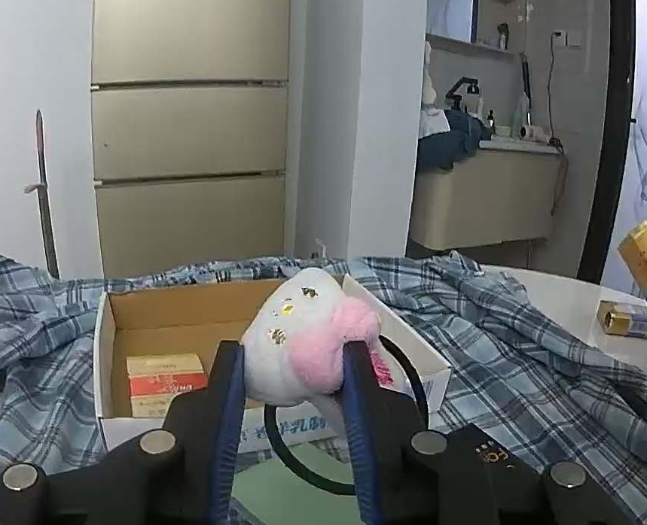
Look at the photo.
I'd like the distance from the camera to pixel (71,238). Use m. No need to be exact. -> 1.53 m
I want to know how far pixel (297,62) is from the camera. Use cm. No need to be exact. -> 168 cm
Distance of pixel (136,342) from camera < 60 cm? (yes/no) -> yes
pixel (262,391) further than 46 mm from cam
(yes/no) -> yes
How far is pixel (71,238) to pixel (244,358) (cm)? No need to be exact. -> 169 cm
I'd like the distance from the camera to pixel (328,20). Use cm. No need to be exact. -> 147 cm
